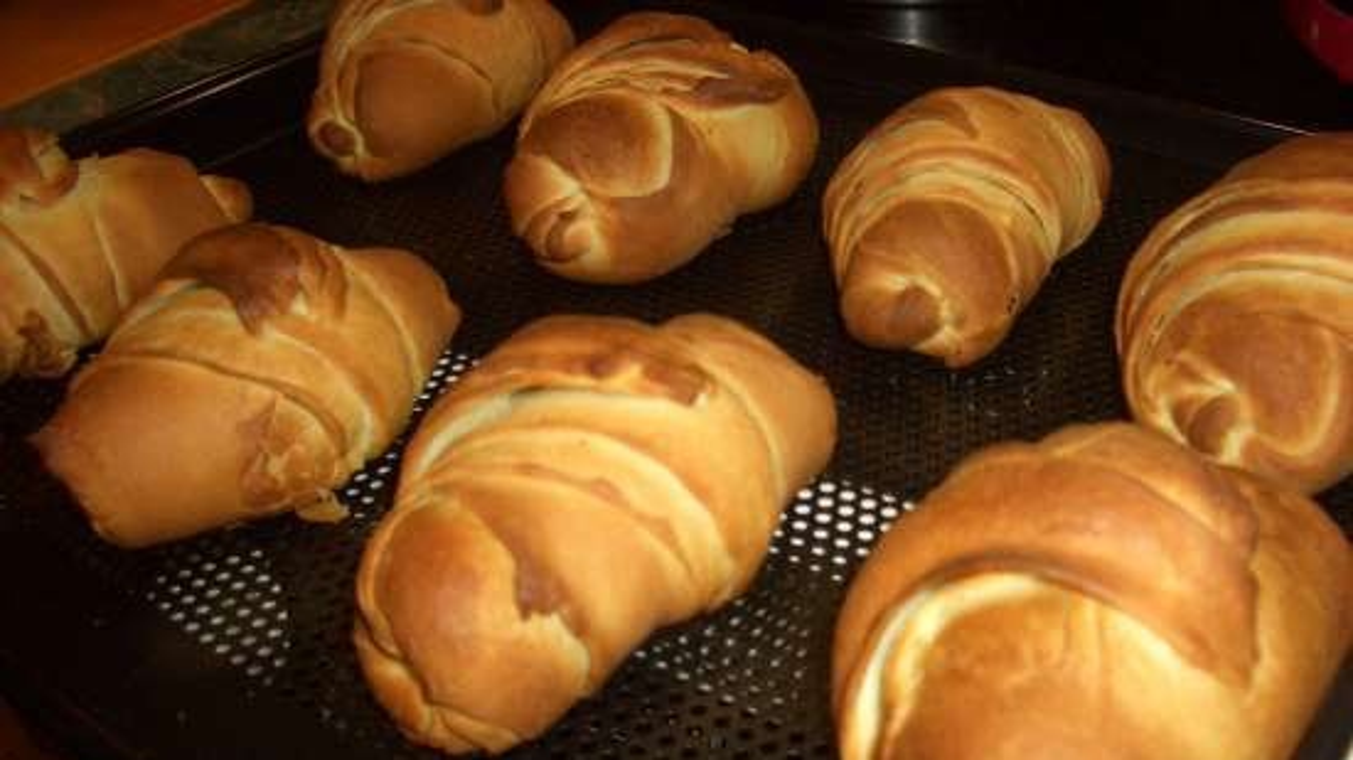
Q1. Who's closer to the camera, the spot at pixel (x=77, y=252) or the spot at pixel (x=697, y=473)?
A1. the spot at pixel (x=697, y=473)

Q2. I need the actual distance from the spot at pixel (x=77, y=252) to the bun at (x=576, y=517), not the on-screen one. Answer in centimetres.
A2. 17.1 cm

Q3. Say which is nearer to the lens: the spot at pixel (x=549, y=456) or the spot at pixel (x=709, y=220).
A3. the spot at pixel (x=549, y=456)

Q4. does the bun at (x=576, y=517) exceed 25 cm in distance from the camera
(Y/N)
A4. Y

Q5. Distance, the spot at pixel (x=549, y=456) to the spot at pixel (x=697, y=473)? Answer in centimetres.
A5. 2.9 cm

